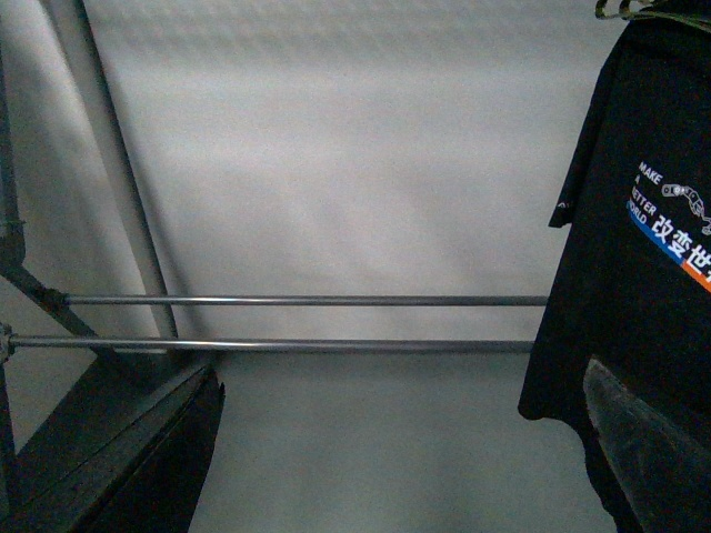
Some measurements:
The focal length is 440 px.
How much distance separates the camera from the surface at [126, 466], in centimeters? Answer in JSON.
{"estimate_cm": 6.9}
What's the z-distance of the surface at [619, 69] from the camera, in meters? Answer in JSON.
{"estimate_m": 0.636}
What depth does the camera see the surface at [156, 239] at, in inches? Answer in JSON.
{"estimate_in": 54.7}
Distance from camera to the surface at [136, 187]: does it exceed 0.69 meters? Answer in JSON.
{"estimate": true}
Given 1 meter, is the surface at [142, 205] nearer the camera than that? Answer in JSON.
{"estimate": false}
